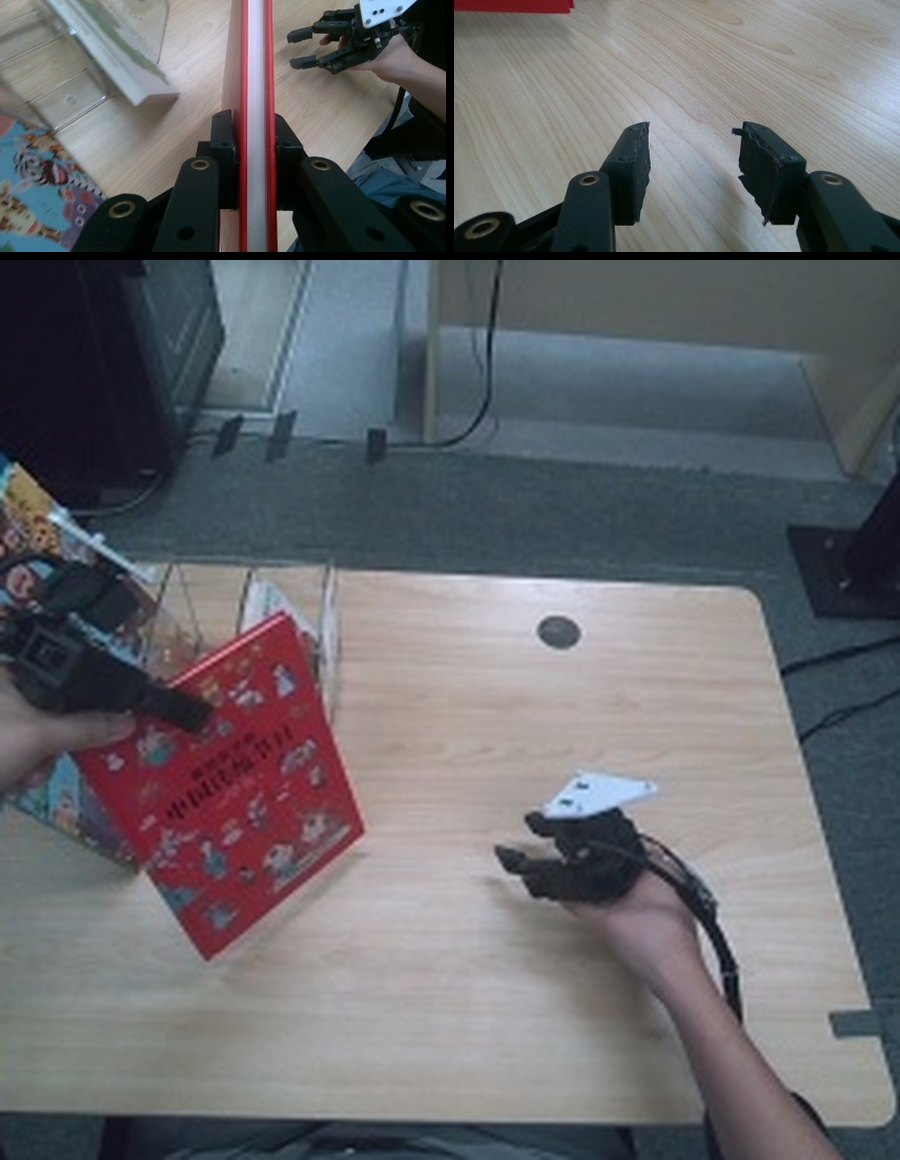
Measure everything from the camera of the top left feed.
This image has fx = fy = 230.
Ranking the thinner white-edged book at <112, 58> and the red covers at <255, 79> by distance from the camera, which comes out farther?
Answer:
the thinner white-edged book
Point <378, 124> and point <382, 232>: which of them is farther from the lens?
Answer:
point <378, 124>
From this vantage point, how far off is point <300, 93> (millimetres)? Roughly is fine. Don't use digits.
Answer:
four hundred five millimetres
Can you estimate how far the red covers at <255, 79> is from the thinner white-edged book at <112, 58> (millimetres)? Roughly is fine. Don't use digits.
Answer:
one hundred fifty-seven millimetres
